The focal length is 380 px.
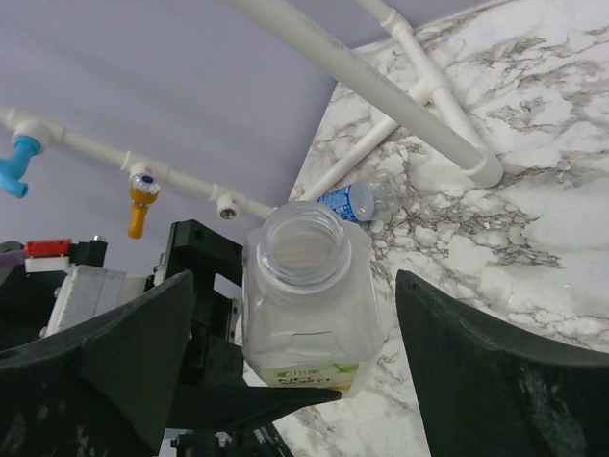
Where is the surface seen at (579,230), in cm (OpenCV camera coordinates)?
(25.7, 0.2, 34.6)

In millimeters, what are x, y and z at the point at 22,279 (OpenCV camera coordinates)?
(-164, 30, 219)

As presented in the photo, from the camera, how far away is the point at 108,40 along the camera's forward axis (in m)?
0.633

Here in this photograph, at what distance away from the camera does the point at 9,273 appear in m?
0.215

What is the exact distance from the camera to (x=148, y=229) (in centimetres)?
72.2

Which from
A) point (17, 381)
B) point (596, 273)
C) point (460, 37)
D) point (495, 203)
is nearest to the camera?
point (17, 381)

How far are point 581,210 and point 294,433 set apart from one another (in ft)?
1.559

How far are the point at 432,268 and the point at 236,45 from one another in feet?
1.878

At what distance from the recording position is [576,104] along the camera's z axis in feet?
1.267

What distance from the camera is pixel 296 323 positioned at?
6.72 inches

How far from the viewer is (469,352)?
0.078 m

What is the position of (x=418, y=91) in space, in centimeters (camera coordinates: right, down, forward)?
(16.6, -19.8, 54.4)

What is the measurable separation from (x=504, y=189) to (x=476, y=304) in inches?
5.26

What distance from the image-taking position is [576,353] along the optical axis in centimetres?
6.6

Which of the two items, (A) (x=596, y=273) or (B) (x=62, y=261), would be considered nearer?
(B) (x=62, y=261)

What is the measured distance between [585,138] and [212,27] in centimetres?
63.8

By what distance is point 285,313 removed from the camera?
0.564ft

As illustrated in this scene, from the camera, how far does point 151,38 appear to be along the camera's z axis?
26.15 inches

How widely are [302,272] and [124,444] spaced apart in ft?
0.294

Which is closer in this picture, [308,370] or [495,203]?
[308,370]

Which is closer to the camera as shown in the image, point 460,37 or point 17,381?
point 17,381

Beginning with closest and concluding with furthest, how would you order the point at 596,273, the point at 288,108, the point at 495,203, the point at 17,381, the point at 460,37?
the point at 17,381
the point at 596,273
the point at 495,203
the point at 460,37
the point at 288,108

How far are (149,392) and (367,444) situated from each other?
1.392ft
